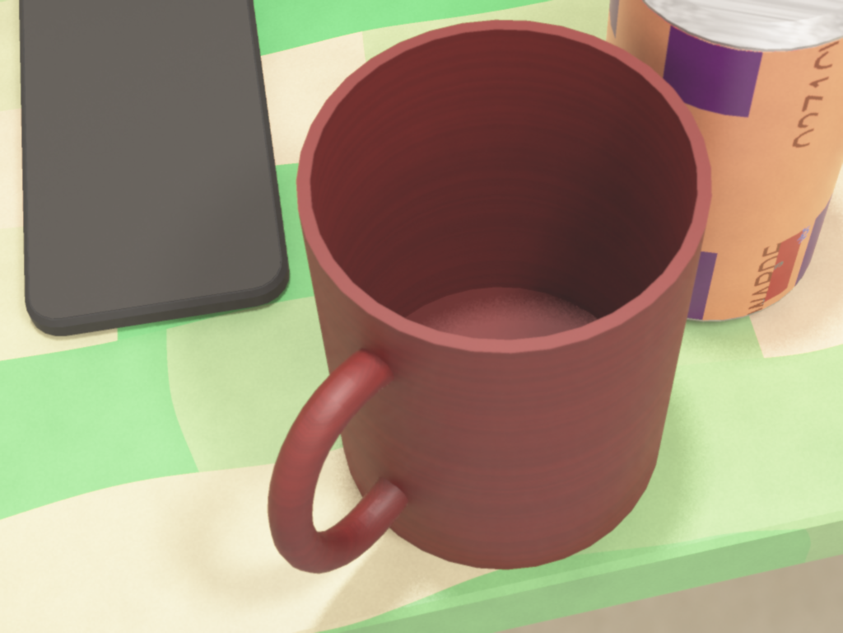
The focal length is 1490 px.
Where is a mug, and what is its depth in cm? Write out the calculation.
Pixel: (493, 243)
Endpoints: (470, 566), (518, 19)
Apparent size = √((518 − 470)² + (566 − 19)²) = 549 px
Physical size ≈ 14.2 cm
Distance = focal length × physical size / apparent size = 1490 × 14.2 / 549 = 38.5 cm
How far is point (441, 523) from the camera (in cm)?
37.2
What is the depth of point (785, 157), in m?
0.360
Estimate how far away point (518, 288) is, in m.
0.431
